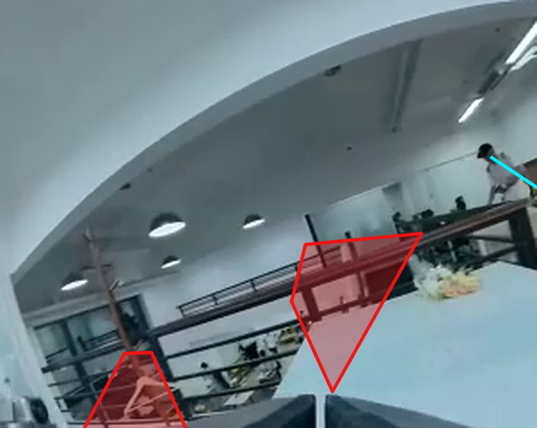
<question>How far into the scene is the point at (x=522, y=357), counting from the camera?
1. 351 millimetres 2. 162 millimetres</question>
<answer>1</answer>
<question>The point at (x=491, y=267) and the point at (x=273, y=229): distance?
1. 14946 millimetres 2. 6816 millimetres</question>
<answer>2</answer>
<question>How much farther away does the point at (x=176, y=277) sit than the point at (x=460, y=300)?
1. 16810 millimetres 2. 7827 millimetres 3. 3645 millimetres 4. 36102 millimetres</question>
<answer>2</answer>
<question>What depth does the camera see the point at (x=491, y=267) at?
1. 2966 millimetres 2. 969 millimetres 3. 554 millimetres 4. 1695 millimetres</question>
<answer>2</answer>
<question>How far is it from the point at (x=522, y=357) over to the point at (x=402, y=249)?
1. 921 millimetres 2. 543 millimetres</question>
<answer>1</answer>
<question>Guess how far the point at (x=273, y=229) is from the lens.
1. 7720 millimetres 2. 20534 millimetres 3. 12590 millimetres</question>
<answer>1</answer>
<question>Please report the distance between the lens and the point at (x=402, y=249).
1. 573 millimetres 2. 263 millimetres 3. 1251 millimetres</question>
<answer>3</answer>
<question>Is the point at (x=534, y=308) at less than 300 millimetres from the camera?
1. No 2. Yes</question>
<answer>1</answer>
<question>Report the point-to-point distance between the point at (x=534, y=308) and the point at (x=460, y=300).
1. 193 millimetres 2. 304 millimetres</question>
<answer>2</answer>
